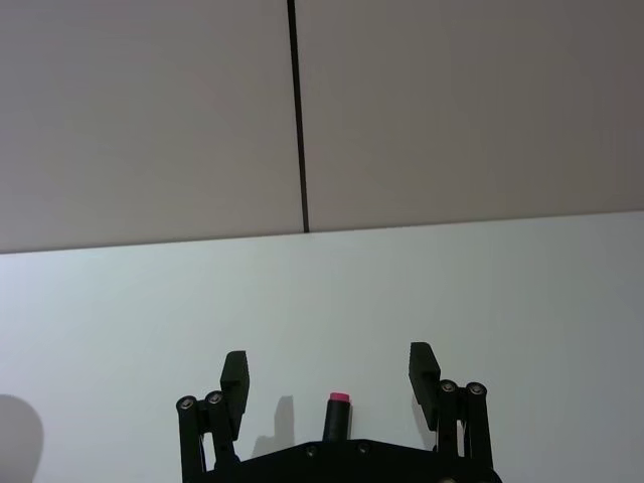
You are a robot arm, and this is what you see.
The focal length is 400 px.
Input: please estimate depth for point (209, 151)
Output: 28.1 centimeters
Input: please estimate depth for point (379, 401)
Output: 26.1 centimeters
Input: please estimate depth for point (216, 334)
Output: 28.5 centimeters
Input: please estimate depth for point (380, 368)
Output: 27.3 centimeters
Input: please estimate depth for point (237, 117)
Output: 26.0 centimeters
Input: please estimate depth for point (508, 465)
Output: 24.1 centimeters
